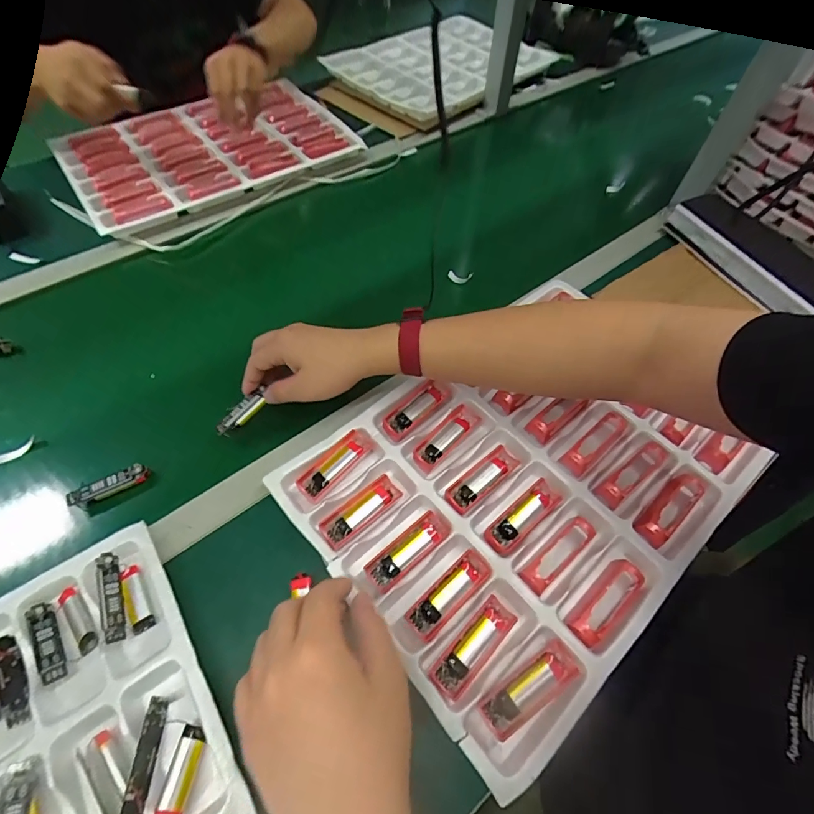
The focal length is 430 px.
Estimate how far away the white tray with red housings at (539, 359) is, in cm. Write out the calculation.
Opposite edges: (242, 386), (717, 386)
Actual size ≈ 47.3 cm
Size in pixels = 717 - 242 = 475 px
Depth = focal length × actual size / size in pixels = 430 × 47.3 / 475 = 42.8 cm
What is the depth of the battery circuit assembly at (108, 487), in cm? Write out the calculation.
Opposite edges: (68, 505), (148, 468)
Actual size ≈ 8.6 cm
Size in pixels = √((148 - 68)² + (505 - 468)²) = 88 px
Depth = focal length × actual size / size in pixels = 430 × 8.6 / 88 = 42.0 cm
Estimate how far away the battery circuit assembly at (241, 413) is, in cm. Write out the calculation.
Opposite edges: (218, 433), (265, 391)
Actual size ≈ 6.6 cm
Size in pixels = √((265 - 218)² + (433 - 391)²) = 63 px
Depth = focal length × actual size / size in pixels = 430 × 6.6 / 63 = 45.0 cm
